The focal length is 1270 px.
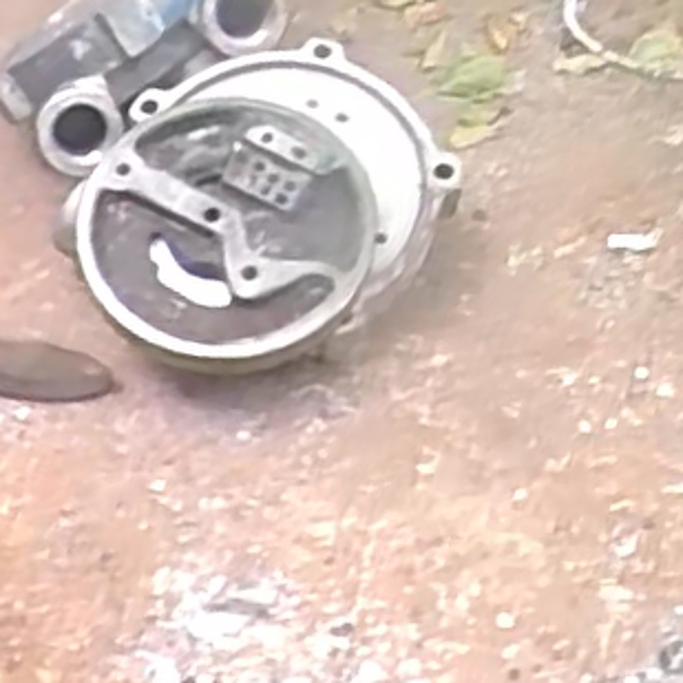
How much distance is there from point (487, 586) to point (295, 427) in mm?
129

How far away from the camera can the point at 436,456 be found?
63.7cm

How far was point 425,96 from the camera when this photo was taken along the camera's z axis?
81.2cm

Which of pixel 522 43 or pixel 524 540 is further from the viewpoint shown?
pixel 522 43

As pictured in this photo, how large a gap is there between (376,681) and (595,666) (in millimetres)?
95

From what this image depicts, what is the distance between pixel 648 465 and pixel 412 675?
158 millimetres

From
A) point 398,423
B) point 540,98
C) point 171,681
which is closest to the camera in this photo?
point 171,681

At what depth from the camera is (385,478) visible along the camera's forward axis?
2.068 feet

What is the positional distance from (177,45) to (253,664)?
34.3 centimetres

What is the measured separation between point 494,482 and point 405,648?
0.323ft

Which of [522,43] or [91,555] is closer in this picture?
[91,555]

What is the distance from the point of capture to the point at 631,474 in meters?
0.623

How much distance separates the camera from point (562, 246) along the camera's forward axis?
72.4 centimetres

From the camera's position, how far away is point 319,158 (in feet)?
2.153

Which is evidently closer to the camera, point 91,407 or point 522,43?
point 91,407

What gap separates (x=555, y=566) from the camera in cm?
59.5

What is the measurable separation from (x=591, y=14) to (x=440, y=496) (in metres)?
0.389

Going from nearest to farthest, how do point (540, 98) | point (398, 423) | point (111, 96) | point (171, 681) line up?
point (171, 681) → point (398, 423) → point (111, 96) → point (540, 98)

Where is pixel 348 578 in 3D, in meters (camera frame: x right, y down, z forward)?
(0.003, 0.110, 0.596)

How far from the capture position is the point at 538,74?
2.698ft

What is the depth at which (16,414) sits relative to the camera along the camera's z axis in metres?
0.660

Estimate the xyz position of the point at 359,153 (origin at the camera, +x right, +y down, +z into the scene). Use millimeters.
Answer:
(9, -101, 685)

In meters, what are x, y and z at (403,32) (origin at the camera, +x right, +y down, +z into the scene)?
(0.042, -0.212, 0.869)
